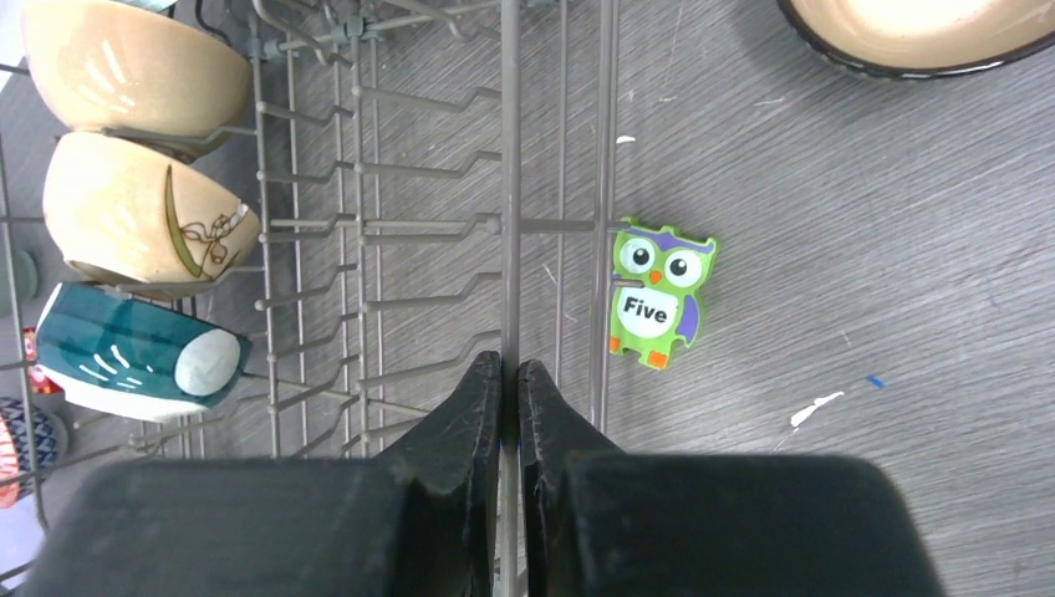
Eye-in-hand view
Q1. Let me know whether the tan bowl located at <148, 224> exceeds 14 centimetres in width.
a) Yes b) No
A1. b)

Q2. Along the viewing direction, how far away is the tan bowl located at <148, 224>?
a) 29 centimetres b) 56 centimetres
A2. a)

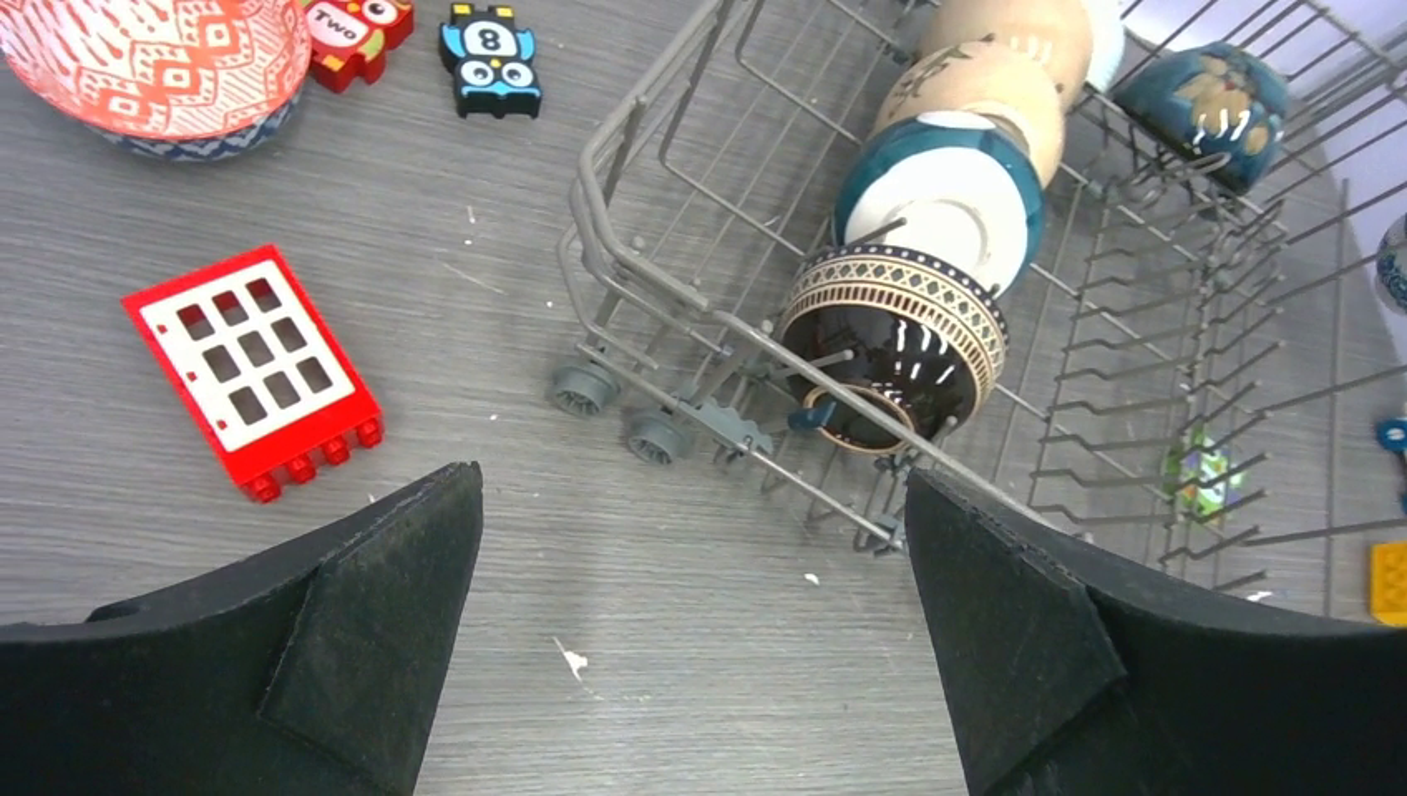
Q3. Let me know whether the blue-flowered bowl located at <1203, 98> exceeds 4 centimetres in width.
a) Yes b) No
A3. a)

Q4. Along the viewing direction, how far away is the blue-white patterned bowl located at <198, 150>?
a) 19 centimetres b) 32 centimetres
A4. b)

